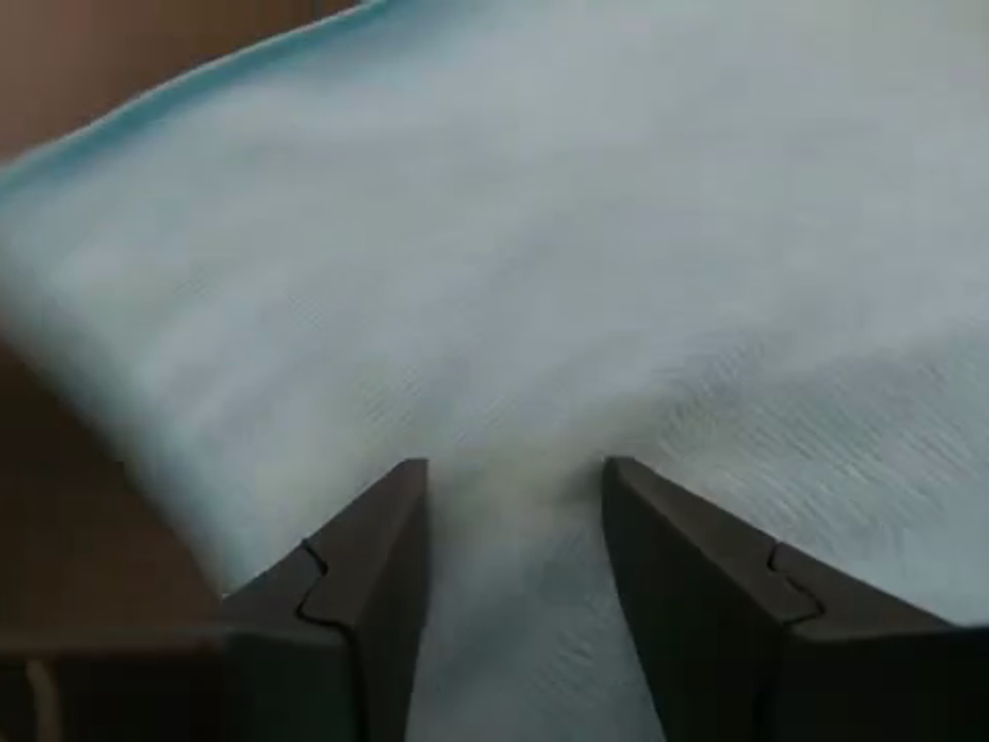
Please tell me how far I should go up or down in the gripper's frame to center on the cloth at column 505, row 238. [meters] Up: 0.04m.
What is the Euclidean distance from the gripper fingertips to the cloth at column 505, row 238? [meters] About 0.05m.
